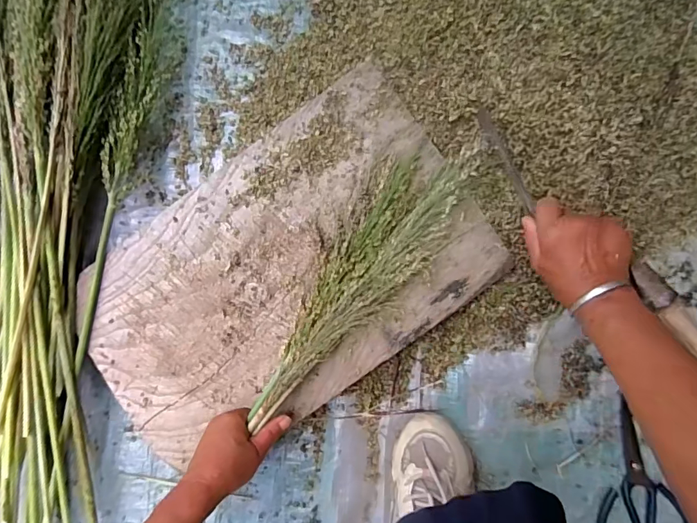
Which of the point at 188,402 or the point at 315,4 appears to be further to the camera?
the point at 315,4

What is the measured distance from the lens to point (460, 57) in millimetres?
546

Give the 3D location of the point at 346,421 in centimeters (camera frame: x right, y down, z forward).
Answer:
(-0.2, 20.2, 56.1)

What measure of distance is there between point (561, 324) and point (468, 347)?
0.117m

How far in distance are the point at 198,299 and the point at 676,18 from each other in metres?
0.693

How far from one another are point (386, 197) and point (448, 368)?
0.746 ft

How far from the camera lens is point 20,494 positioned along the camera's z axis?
1.715ft

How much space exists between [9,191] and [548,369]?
0.691 m

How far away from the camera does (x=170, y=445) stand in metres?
0.533

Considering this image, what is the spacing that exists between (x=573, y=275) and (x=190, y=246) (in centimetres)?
42.3

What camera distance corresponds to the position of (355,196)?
52.8 cm

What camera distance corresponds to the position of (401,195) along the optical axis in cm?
51.8

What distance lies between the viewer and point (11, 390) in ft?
1.708

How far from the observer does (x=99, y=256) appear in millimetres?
544

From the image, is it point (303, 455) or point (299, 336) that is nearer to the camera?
point (299, 336)

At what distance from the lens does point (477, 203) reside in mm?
529

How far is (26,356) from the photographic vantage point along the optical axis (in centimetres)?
52.2

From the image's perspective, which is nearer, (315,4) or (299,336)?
(299,336)

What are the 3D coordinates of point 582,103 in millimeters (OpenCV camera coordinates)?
(270, -182, 512)

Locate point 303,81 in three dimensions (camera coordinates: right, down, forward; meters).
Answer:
(-0.059, -0.235, 0.581)

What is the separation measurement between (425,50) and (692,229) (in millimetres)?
398
